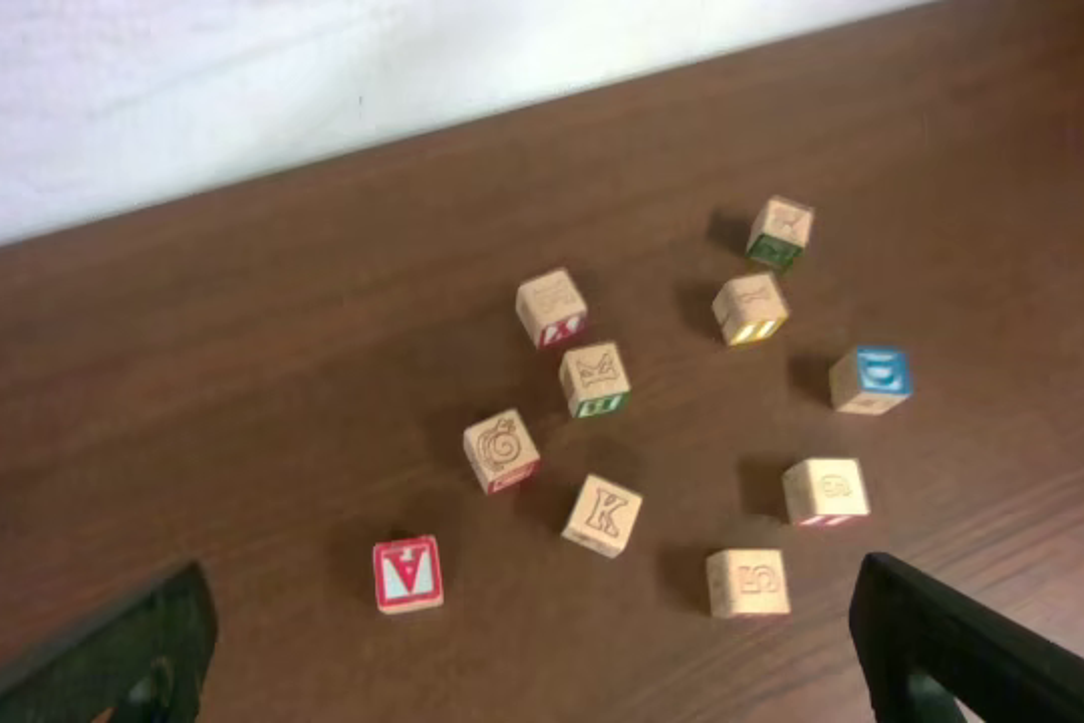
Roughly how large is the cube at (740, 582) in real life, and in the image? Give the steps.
True size ≈ 3.7 cm
Edge pixels: (709, 585), (784, 580)
Size in pixels = √((784 − 709)² + (585 − 580)²) = 75 px
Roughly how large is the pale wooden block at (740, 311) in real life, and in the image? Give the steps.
True size ≈ 4.1 cm
Edge pixels: (717, 320), (781, 297)
Size in pixels = √((781 − 717)² + (320 − 297)²) = 68 px
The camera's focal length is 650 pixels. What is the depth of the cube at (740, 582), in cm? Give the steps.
Depth = focal length × true size / size in pixels = 650 × 3.7 / 75 = 32.1 cm
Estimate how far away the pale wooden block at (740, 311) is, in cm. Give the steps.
Depth = focal length × true size / size in pixels = 650 × 4.1 / 68 = 39.2 cm
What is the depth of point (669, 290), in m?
0.43
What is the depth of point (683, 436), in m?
0.39
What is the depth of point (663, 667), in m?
0.33
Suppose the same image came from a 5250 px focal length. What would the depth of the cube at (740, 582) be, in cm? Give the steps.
Depth = focal length × true size / size in pixels = 5250 × 3.7 / 75 = 259.0 cm
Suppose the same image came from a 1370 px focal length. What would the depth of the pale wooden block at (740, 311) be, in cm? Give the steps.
Depth = focal length × true size / size in pixels = 1370 × 4.1 / 68 = 82.6 cm
